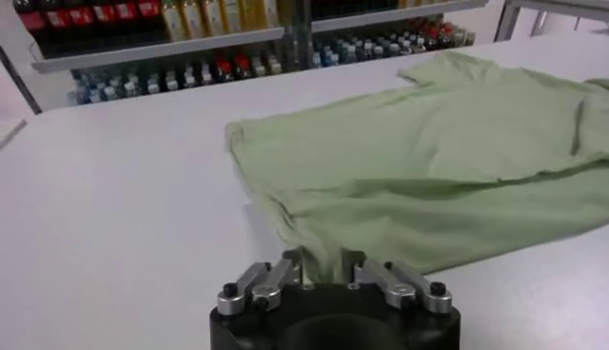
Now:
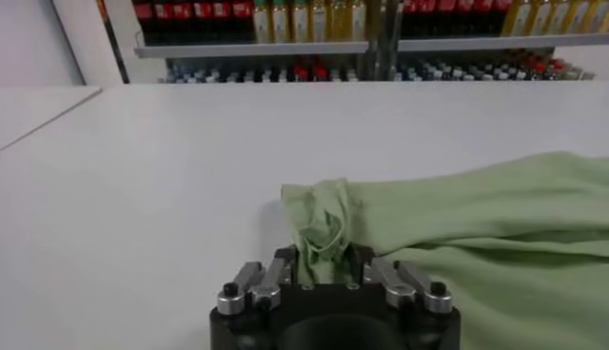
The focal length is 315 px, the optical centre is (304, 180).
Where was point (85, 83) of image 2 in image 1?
out of view
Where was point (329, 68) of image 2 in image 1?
[250, 56]
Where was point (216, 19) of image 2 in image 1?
[122, 21]
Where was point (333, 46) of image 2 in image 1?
[250, 35]
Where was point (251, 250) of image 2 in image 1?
[236, 239]
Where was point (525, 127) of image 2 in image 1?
[426, 96]
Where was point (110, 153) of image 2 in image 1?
[70, 184]
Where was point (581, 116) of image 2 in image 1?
[464, 80]
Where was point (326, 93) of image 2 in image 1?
[260, 90]
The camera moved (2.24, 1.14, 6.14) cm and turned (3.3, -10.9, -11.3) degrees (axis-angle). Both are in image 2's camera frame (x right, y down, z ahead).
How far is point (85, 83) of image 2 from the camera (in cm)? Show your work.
Match in image 1: out of view, so can't triangulate
Depth by eye ≈ 178.7 cm
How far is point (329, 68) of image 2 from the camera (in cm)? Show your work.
Match in image 1: (250, 56)
Lens distortion: small
Without the rotation = (250, 56) rotated by (-3.3, 10.9, 11.3) degrees = (333, 75)
Parallax in y = 75 - 68 = 7 px, too small to triangulate
Depth by eye ≈ 142.2 cm
